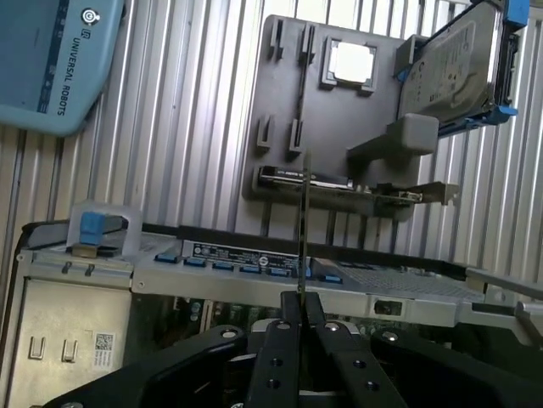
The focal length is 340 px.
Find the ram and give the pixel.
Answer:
[303,223]

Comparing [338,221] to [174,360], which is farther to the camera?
[338,221]

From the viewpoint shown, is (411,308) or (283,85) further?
(283,85)

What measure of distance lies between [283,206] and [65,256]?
0.773 feet

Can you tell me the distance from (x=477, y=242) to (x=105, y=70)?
1.568 ft

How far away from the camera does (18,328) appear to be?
208 mm

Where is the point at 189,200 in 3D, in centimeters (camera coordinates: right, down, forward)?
(-9.3, -0.9, 38.2)

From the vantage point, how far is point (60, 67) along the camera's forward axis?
1.086 feet

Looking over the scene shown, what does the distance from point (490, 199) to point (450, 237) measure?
74 mm

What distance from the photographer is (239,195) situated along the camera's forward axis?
1.274ft

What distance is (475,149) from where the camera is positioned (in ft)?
1.39

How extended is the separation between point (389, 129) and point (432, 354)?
22.8cm

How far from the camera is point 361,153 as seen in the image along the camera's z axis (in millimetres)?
356

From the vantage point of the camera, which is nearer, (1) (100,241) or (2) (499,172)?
(1) (100,241)

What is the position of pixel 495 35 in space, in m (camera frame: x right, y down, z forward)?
(0.175, -0.134, 0.257)

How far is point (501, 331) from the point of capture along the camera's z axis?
0.32m

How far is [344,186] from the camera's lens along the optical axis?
0.32 m

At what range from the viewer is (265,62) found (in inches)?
15.24
